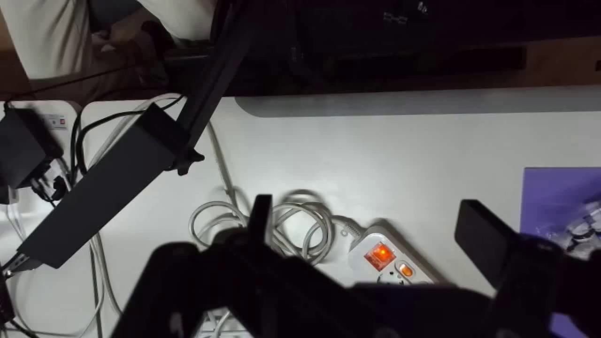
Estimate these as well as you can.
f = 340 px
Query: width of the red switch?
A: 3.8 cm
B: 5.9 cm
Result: A
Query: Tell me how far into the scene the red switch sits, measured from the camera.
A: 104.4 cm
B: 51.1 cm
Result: B
